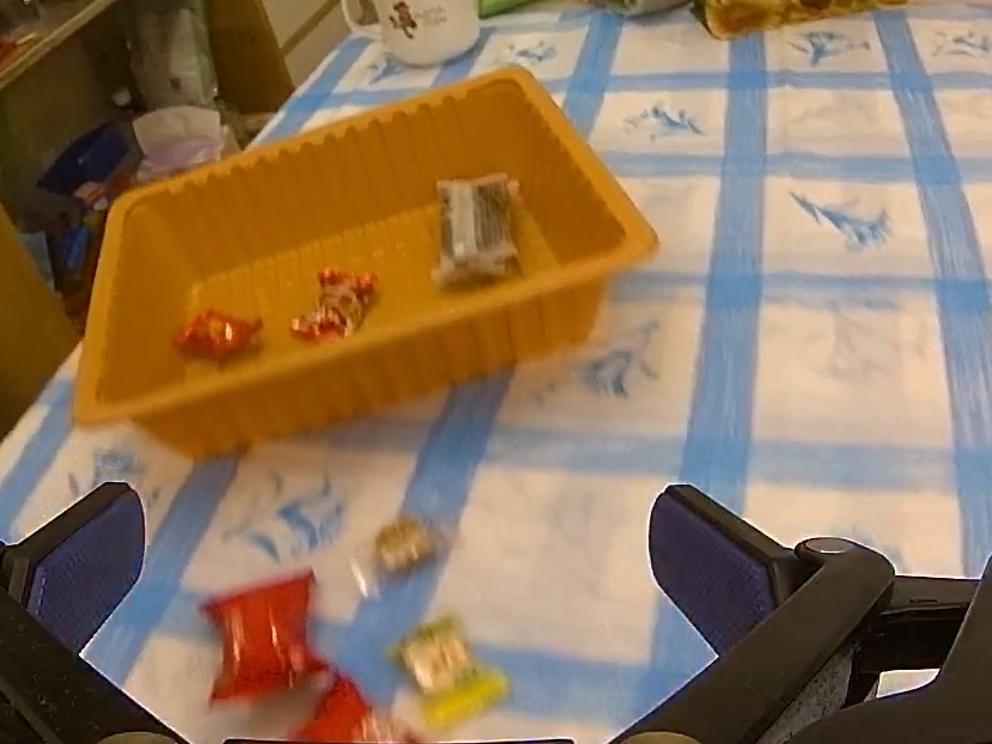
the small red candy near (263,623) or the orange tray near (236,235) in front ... small red candy
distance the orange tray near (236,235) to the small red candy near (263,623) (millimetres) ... 290
